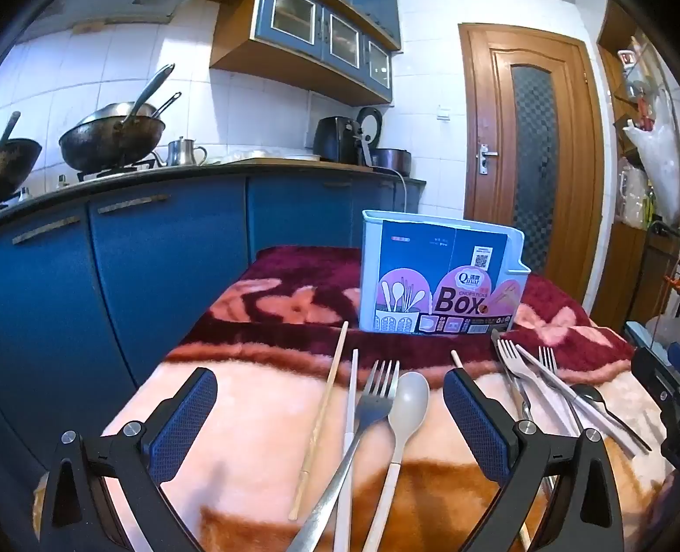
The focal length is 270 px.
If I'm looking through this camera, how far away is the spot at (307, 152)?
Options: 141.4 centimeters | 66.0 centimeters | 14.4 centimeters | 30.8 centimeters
141.4 centimeters
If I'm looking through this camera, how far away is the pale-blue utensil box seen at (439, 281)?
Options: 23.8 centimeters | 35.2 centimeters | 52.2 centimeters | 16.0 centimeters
23.8 centimeters
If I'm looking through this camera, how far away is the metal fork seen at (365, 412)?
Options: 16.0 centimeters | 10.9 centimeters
16.0 centimeters
